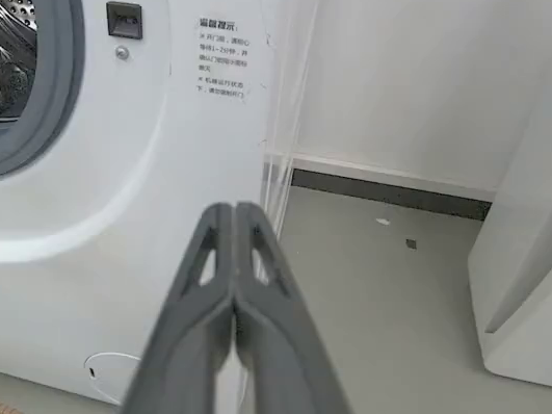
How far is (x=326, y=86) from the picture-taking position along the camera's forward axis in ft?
2.80

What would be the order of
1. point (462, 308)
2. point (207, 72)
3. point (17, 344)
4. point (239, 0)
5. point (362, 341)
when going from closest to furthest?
point (239, 0), point (207, 72), point (17, 344), point (362, 341), point (462, 308)

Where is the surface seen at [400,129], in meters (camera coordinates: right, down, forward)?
(0.208, -0.130, 0.877)

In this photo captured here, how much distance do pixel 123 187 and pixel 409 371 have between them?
494mm

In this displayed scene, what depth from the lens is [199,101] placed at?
1.039 feet

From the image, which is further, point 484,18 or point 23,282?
point 484,18

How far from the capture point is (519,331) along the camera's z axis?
25.16 inches

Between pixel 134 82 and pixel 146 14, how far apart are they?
0.05 m

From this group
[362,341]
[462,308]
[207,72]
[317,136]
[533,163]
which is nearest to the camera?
[207,72]

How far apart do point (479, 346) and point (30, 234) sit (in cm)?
61.9

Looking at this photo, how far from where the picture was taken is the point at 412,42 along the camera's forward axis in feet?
2.58

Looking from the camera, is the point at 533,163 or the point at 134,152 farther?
the point at 533,163

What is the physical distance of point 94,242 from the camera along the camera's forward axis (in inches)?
16.29

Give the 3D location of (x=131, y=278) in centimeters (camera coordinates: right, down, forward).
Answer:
(-12.5, 6.2, 43.4)

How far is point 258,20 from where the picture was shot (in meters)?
0.28

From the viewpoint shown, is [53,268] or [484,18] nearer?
[53,268]

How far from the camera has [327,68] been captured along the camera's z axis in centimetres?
83.3

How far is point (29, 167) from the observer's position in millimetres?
407

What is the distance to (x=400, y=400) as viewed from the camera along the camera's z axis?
67.7cm

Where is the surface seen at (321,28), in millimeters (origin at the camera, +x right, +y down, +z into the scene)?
(71, -277, 796)

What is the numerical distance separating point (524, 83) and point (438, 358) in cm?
42.5

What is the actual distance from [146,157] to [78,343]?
0.26m

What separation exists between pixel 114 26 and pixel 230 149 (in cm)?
10.8
